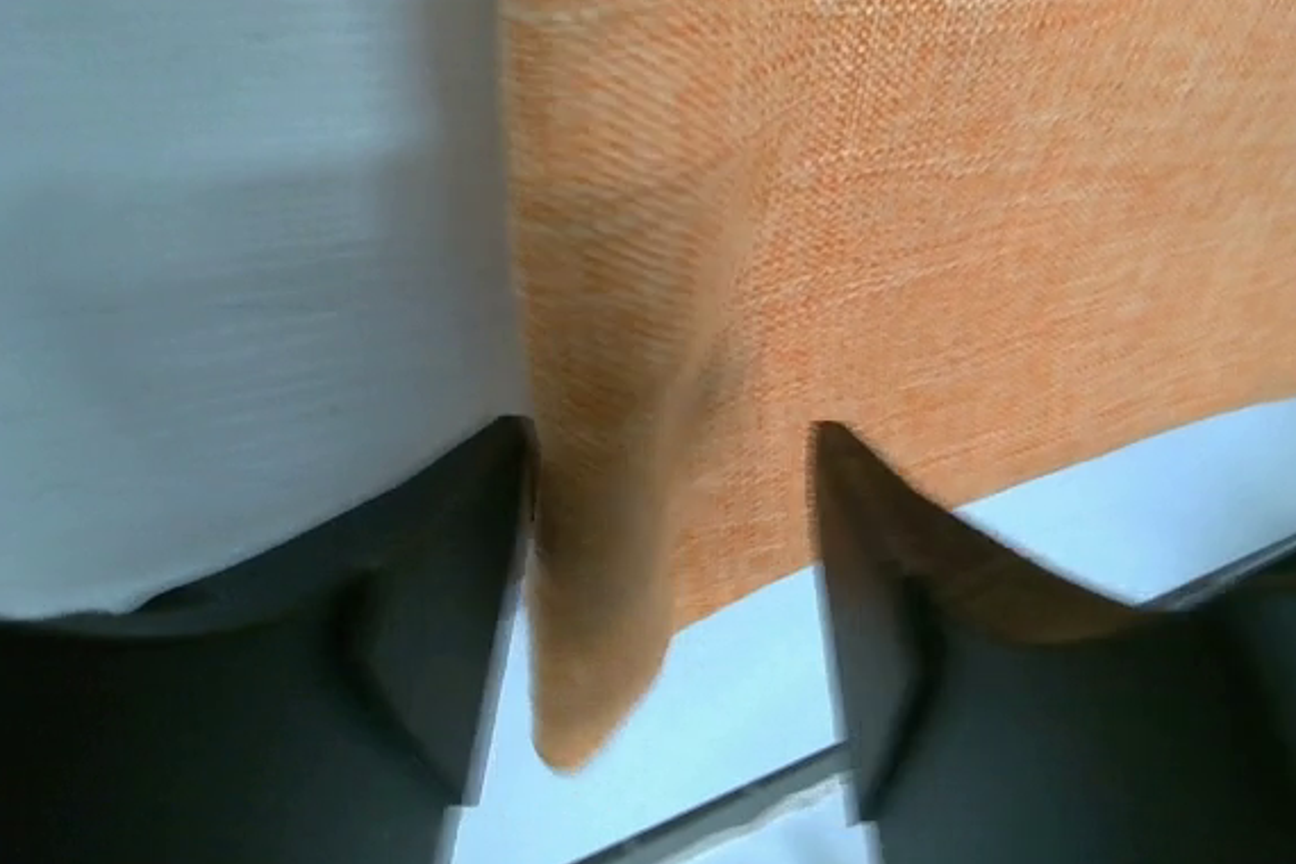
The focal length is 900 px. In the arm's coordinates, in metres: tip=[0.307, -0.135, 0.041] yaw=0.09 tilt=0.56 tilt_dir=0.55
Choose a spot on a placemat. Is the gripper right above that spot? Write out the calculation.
Placemat: at (967, 126)
Going straight down, the gripper lands at: (665, 436)
Offset right in the picture ≈ 0.078 m
Offset up in the picture ≈ 0.030 m
Picture right, in the arm's axes = (cos(yaw), sin(yaw)) = (cos(0.09), sin(0.09)) = (0.996, 0.090)
Picture up, in the arm's axes = (-sin(yaw), cos(yaw)) = (-0.090, 0.996)
Move = offset right · picture right + offset up · picture up = 0.078 · (0.996, 0.090) + 0.030 · (-0.090, 0.996) = (0.075, 0.037) m
Goal = tip + move = (0.307, -0.135) + (0.075, 0.037) = (0.382, -0.098) m
Distance to move = √(0.075² + 0.037²) = 0.084 m
Lined up (within 0.02 m)? 0.084 ≥ 0.02, so no
